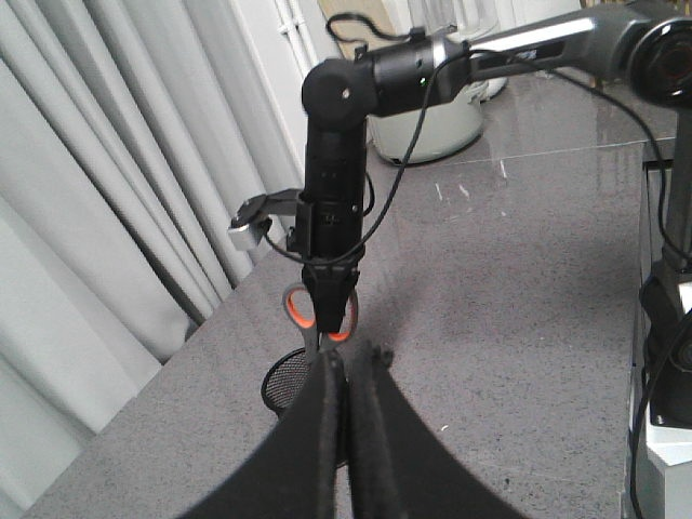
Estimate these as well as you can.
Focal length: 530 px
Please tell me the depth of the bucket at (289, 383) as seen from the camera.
Around 555 millimeters.
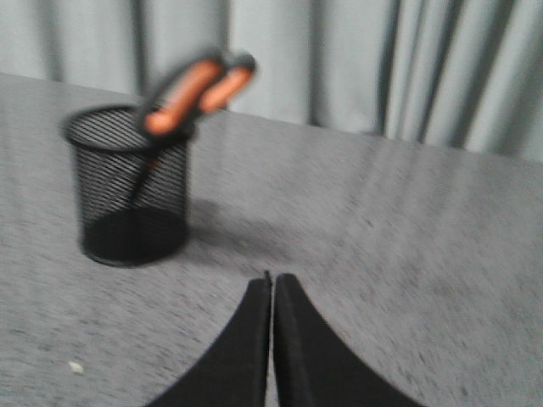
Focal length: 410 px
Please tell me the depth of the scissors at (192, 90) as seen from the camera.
Around 235 millimeters.
